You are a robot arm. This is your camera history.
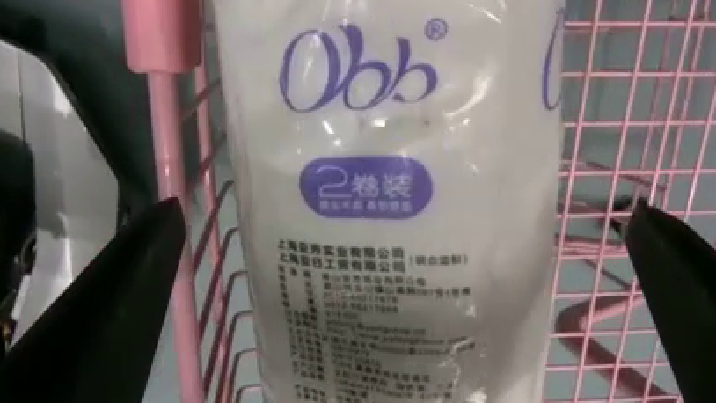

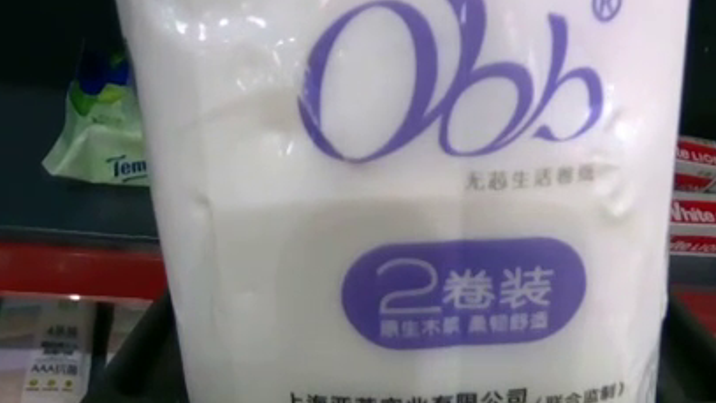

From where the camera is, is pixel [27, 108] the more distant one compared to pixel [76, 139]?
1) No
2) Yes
2)
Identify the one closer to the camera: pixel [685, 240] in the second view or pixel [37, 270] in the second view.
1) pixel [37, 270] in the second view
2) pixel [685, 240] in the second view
1)
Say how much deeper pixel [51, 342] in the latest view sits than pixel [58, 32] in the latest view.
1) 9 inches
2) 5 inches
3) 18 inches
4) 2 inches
1)
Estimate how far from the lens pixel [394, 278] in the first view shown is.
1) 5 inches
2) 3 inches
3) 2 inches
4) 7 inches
1)
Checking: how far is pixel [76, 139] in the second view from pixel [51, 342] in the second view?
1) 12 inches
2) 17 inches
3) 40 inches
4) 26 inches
2)
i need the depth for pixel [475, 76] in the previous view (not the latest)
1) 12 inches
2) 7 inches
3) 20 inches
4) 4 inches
4)
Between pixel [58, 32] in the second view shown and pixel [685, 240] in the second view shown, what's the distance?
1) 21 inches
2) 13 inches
1)
